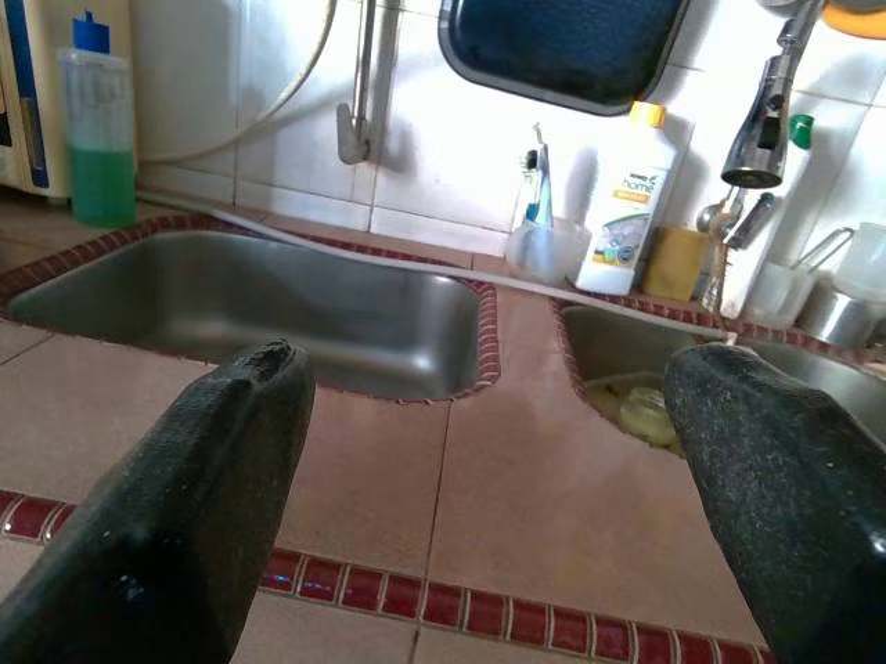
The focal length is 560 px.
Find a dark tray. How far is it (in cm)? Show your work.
Location: (591, 56)
Edge pixels: (446, 57), (666, 57)
Apparent span = 666 - 446 = 220 px
True span ~ 24.8 cm
Distance from the camera = focal length * true span / apparent span = 560 * 24.8 / 220 = 63.1 cm
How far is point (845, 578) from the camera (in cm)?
6.1
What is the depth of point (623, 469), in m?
0.36
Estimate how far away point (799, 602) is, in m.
0.07
